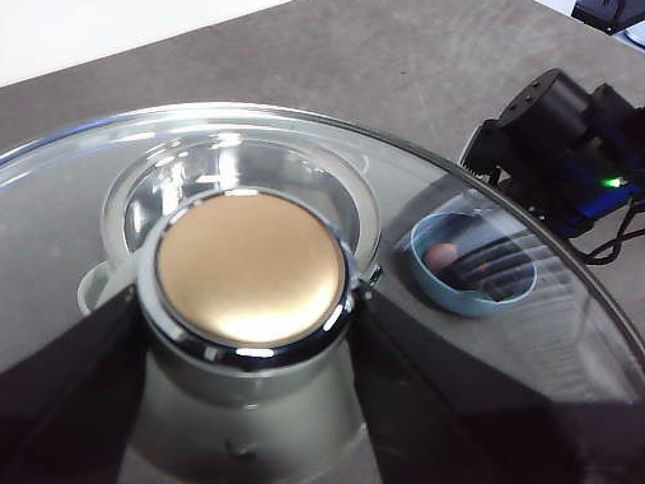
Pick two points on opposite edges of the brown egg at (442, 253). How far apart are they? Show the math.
Real span ≈ 3.2 cm
Edge pixels: (426, 265), (453, 245)
Span in the image = √((453 - 426)² + (265 - 245)²) = 34 px
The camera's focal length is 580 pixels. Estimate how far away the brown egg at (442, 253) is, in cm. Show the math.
Depth = focal length · real span / span in the image = 580 · 3.2 / 34 = 54.6 cm
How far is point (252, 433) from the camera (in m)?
0.11
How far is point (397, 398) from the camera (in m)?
0.10
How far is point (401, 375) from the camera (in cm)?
9.3
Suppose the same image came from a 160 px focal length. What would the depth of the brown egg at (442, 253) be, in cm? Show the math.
Depth = focal length · real span / span in the image = 160 · 3.2 / 34 = 15.1 cm
